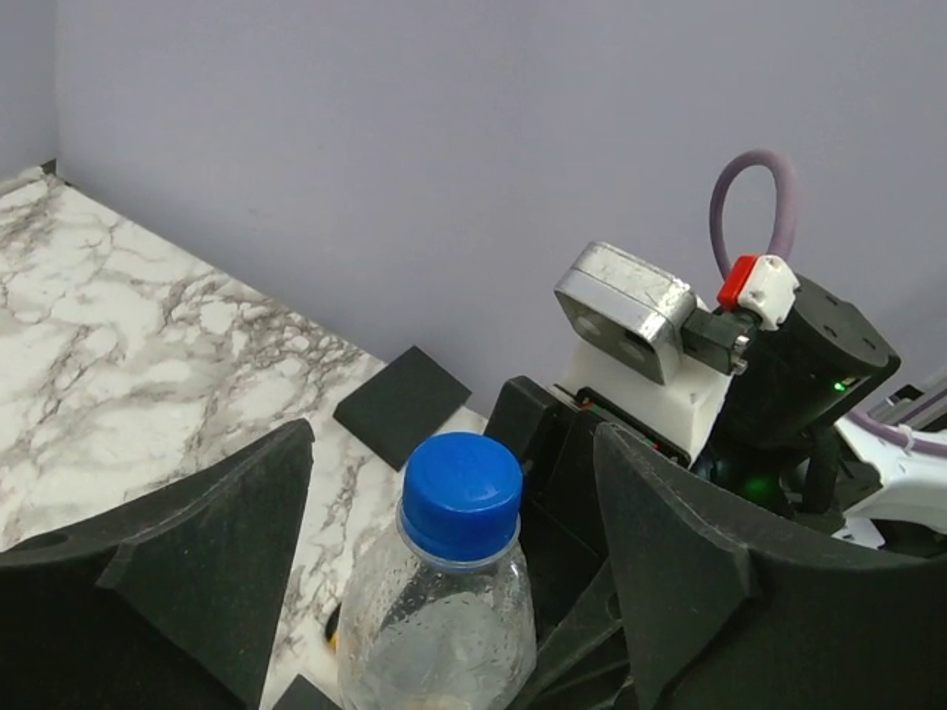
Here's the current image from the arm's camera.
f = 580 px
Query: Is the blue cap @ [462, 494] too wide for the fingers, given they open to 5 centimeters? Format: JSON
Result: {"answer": false}
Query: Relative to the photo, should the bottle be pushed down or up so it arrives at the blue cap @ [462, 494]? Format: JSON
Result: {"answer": "up"}
